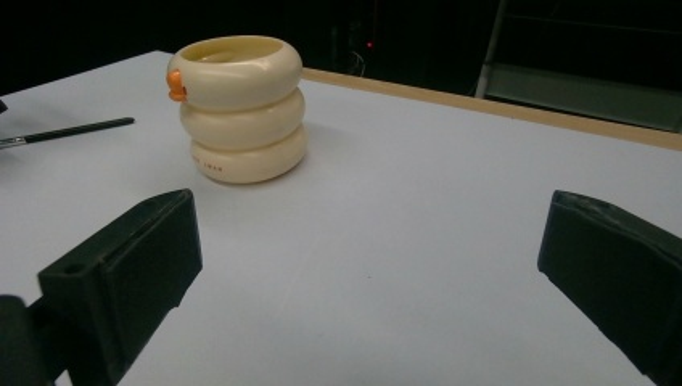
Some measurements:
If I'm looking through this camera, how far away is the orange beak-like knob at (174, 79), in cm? 24.0
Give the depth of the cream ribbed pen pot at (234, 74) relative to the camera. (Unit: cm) 23.3
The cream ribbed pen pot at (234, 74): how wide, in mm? 94
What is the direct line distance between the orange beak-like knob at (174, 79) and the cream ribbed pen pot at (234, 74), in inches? 1.7
